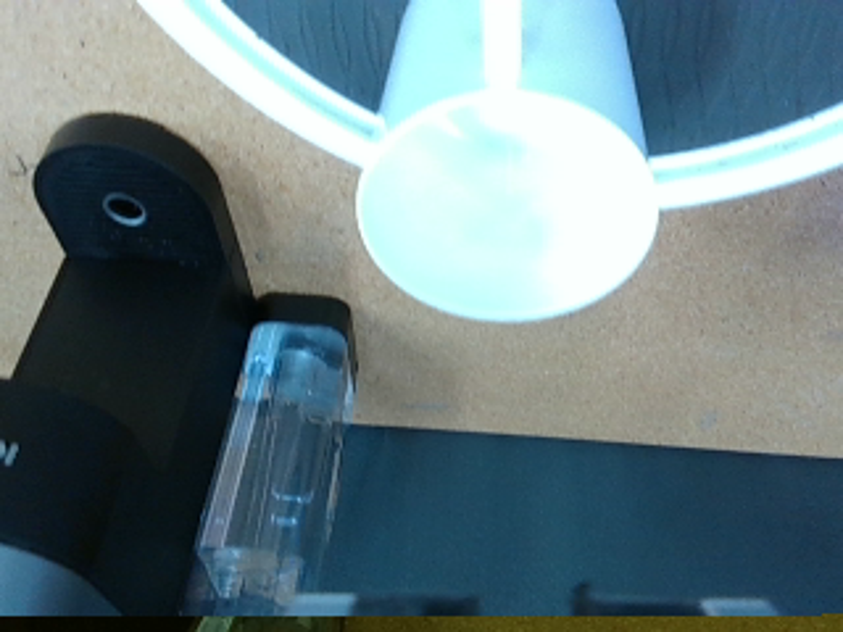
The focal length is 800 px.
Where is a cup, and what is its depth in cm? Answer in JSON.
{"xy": [507, 206], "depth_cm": 23.5}
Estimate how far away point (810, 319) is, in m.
0.627
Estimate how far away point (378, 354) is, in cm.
71.4
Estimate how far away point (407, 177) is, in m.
0.218
